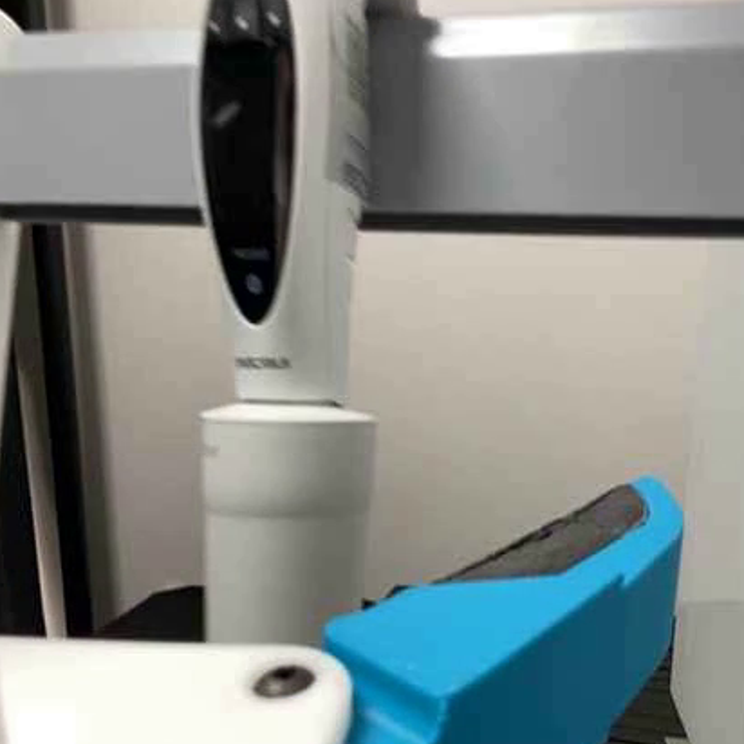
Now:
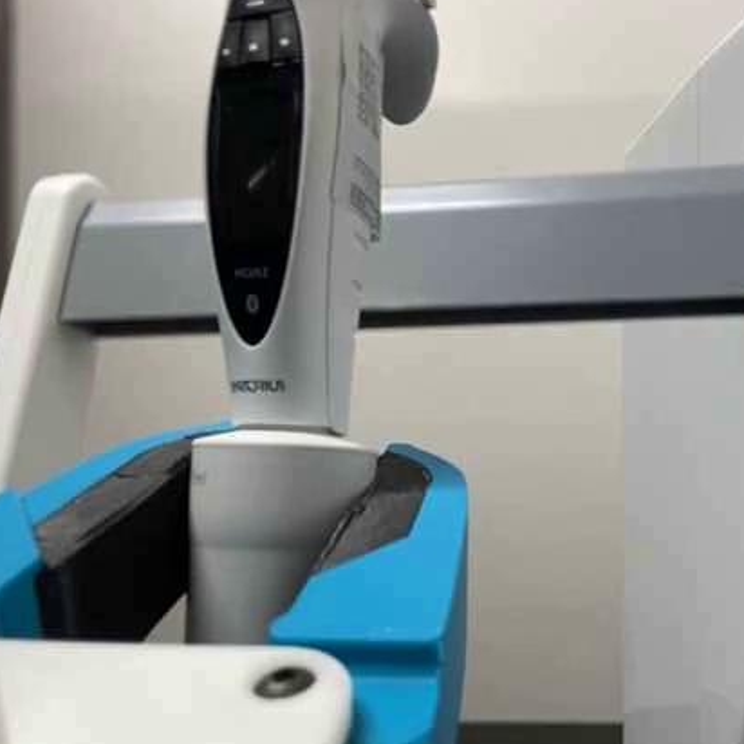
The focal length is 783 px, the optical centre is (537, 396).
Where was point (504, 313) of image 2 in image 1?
[502, 223]
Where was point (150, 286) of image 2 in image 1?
[53, 158]
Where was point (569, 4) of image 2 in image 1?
out of view
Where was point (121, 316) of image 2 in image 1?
[22, 199]
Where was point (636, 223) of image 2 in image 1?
[706, 90]
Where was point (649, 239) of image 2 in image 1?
[723, 118]
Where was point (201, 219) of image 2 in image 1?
[110, 66]
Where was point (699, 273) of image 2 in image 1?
out of view
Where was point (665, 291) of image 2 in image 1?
[739, 204]
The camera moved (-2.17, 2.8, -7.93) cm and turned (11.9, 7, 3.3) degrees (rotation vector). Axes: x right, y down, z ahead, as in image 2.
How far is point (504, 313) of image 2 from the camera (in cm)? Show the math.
In image 1: (502, 223)
Lens distortion: small
Without the rotation = (502, 223) rotated by (-11.9, -7, -3.3) degrees = (402, 392)
Disparity in x = 402 - 504 = -102 px
Pixels from centre = 402 - 537 = -135 px
Depth = (focal length * move right - pixels from centre * move ahead) / disparity = (783 * (-2.17) - (-135) * (-7.93)) / (-102) = (-1699.11 - 1070.55) / (-102) = -2769.66 / (-102) = 27.2 cm
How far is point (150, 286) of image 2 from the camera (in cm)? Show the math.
In image 1: (53, 158)
Lens distortion: too large to triangulate
Estimated depth: about 29.0 cm
